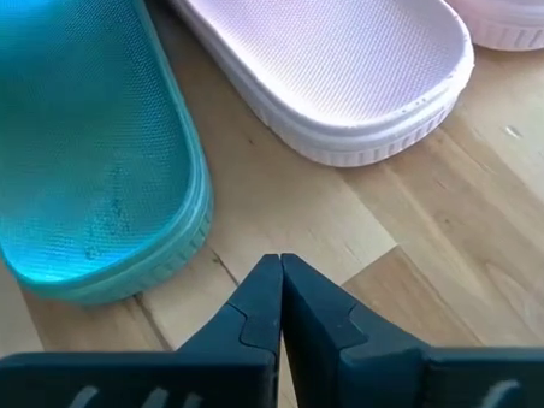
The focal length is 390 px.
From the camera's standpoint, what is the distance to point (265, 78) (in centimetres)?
14.5

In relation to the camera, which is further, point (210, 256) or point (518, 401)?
point (210, 256)

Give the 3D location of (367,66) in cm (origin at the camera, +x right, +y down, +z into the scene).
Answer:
(3.5, -5.0, 14.5)

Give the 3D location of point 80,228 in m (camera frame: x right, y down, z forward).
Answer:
(-0.066, 0.008, 0.129)

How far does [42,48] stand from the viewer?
162 mm

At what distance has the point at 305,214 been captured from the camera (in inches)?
5.99

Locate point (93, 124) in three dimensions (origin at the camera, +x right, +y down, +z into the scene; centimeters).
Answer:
(-7.0, -3.1, 14.7)

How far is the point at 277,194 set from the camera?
0.156 m

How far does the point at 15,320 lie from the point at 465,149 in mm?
189

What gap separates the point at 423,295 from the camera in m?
0.138

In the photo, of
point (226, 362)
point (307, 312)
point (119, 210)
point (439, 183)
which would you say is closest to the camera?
point (226, 362)

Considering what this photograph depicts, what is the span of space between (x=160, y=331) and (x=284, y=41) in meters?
0.120

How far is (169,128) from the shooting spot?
141 millimetres

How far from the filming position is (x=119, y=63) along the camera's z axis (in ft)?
0.513

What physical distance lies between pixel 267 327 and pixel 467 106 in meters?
0.139

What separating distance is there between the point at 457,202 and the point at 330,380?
10.8 cm

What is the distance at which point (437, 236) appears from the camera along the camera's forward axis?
0.476 feet

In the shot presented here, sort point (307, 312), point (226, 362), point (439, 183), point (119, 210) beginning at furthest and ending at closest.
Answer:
point (439, 183)
point (119, 210)
point (307, 312)
point (226, 362)

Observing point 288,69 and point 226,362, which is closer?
point 226,362

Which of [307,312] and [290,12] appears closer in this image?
[307,312]

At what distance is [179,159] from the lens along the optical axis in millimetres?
135

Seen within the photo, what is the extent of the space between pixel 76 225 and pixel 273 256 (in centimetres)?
7.3

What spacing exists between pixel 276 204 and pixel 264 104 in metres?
0.039
